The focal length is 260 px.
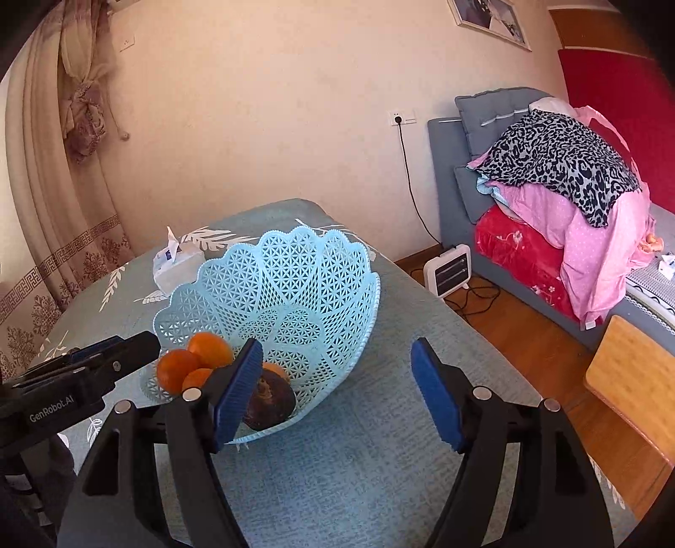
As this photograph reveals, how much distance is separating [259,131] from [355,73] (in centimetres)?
57.1

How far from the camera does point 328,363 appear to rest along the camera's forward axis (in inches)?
7.39

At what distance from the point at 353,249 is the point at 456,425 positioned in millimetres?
171

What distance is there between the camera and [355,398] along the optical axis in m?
0.16

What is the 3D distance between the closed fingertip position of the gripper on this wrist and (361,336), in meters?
0.02

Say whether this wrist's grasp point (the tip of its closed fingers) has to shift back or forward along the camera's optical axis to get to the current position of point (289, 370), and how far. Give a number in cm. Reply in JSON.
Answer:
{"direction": "forward", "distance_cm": 7.1}

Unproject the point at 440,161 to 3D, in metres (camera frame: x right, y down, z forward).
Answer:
(0.603, -0.653, 1.285)

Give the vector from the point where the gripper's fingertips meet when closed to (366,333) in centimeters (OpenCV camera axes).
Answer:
(1.6, -0.7, 0.4)

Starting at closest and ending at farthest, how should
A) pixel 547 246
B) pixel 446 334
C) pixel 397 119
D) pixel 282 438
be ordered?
pixel 282 438
pixel 446 334
pixel 547 246
pixel 397 119

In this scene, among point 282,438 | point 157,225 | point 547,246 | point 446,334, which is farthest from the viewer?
point 157,225

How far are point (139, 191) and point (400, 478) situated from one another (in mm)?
1347

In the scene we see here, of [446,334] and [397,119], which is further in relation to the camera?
[397,119]

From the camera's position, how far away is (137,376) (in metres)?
0.22

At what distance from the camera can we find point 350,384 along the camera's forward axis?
171 mm

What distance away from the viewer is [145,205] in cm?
95.4

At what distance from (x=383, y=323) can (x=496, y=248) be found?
1191mm

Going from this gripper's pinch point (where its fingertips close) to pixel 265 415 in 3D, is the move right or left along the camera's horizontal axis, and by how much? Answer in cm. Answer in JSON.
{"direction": "left", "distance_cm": 3.8}

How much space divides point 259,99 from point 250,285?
107.9cm

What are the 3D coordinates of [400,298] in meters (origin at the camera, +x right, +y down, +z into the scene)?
(0.062, 0.020, 0.237)

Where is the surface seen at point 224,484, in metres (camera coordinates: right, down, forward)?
(-0.073, 0.138, 0.119)

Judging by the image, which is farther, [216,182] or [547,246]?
[216,182]

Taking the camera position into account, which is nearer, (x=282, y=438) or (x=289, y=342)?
(x=282, y=438)

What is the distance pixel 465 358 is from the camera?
0.518ft

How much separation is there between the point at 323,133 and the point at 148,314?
1.11 m

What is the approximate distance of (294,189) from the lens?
1.18 meters

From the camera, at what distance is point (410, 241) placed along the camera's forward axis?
5.028ft

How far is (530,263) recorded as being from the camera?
0.91 metres
